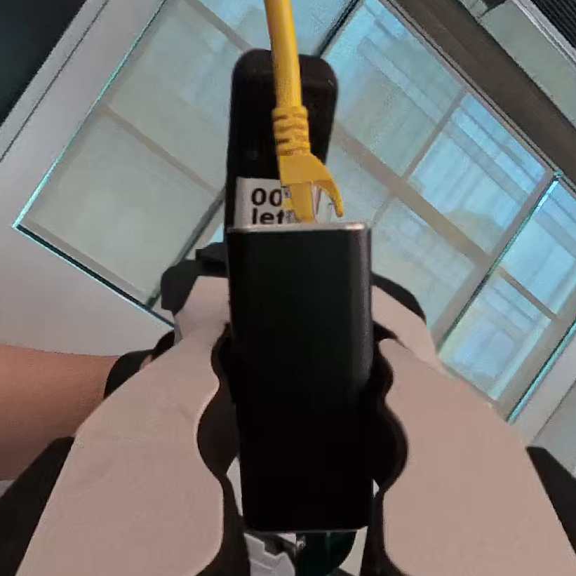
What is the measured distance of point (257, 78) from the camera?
0.244 meters

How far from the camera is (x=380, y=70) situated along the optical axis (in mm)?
3222

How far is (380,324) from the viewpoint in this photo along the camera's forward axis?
191 mm

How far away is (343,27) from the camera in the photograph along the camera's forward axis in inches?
124.70

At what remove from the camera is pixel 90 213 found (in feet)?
9.609

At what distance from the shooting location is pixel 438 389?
10.3 cm

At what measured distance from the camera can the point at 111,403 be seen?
0.102 metres

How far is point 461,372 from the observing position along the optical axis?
3450 mm
